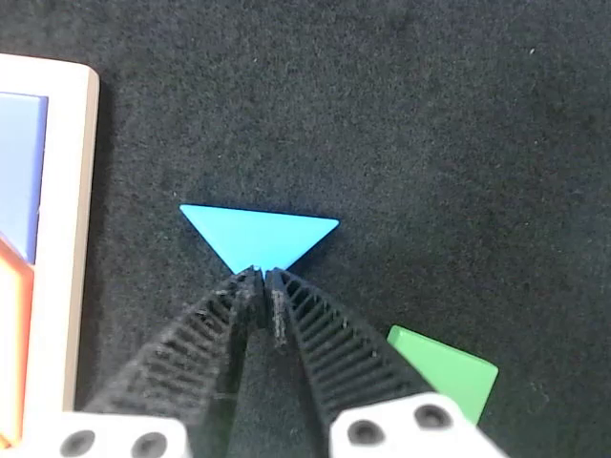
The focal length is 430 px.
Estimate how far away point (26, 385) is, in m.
0.126
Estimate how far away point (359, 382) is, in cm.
8.7
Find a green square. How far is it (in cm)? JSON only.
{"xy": [461, 376], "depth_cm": 13.9}
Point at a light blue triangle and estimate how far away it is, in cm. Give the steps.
Position in the image: (265, 240)
Edge pixels: (254, 264), (259, 212)
Span in the image = sqrt((259 - 254)^2 + (264 - 212)^2) = 52 px
True span ≈ 1.6 cm
Depth = focal length * true span / span in the image = 430 * 1.6 / 52 = 13.2 cm
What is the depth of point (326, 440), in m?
0.077
